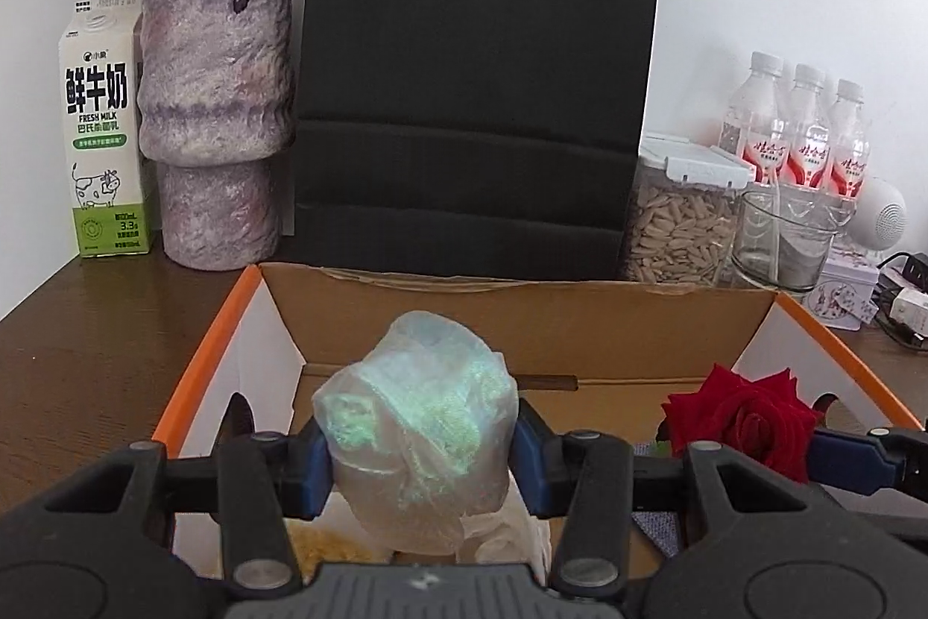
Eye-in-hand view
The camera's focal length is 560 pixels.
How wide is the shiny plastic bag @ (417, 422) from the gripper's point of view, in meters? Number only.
0.050
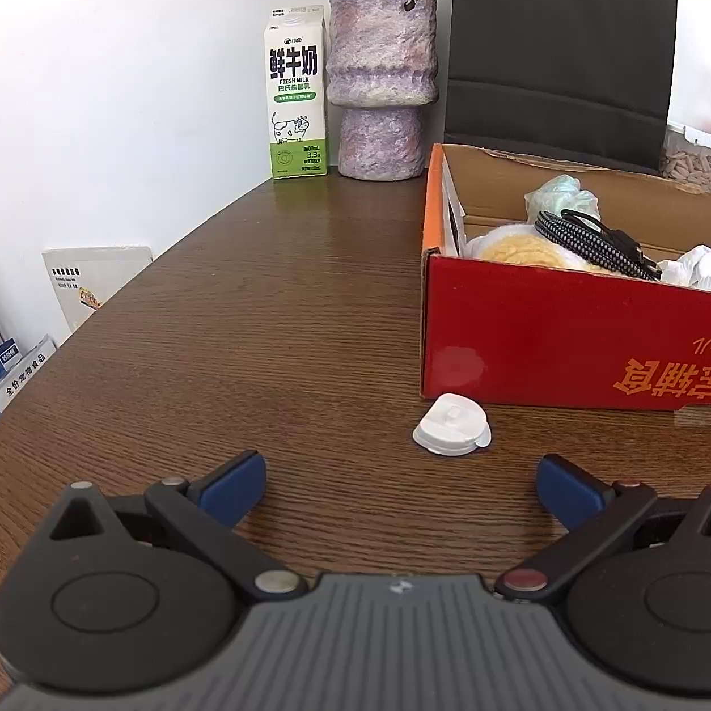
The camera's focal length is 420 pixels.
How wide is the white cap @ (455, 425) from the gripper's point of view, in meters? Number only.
0.025
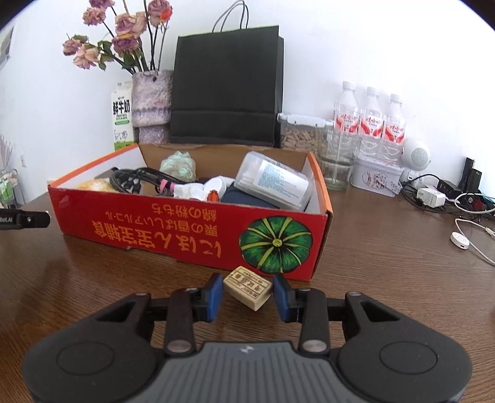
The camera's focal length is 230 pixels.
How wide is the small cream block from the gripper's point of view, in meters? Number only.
0.021
